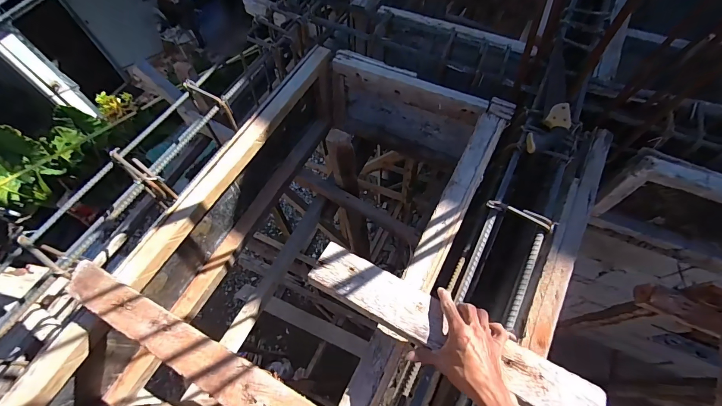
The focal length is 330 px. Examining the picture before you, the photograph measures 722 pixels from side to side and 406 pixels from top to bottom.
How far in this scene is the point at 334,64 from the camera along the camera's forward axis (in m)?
0.943

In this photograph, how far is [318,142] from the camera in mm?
1174

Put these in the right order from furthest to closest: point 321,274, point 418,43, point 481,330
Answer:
point 418,43 > point 321,274 > point 481,330

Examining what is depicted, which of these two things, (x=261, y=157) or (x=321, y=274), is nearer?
(x=321, y=274)

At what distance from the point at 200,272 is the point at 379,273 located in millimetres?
618

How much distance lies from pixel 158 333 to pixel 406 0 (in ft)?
4.805

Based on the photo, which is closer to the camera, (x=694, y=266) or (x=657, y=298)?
(x=657, y=298)

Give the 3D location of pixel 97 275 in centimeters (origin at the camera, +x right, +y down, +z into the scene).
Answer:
(-49.5, 13.6, 62.1)

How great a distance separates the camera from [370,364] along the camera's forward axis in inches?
23.36

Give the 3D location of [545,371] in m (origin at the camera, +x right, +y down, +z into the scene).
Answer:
(0.272, 0.248, 0.486)

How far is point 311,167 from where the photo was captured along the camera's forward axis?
3.852 ft

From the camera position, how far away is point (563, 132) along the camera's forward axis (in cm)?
75.7

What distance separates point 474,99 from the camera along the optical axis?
911 mm

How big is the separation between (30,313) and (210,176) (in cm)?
76.3

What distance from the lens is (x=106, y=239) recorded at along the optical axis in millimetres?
1116

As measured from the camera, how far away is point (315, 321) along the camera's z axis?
2.372 metres

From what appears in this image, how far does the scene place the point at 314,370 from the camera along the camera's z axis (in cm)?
225.9

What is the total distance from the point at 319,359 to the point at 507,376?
6.650 ft

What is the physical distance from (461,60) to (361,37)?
0.364 m

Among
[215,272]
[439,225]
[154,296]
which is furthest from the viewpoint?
[215,272]

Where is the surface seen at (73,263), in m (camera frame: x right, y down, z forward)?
(-0.564, 0.119, 0.648)

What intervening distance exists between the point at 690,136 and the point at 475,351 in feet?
2.807

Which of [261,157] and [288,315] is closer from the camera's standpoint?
[261,157]
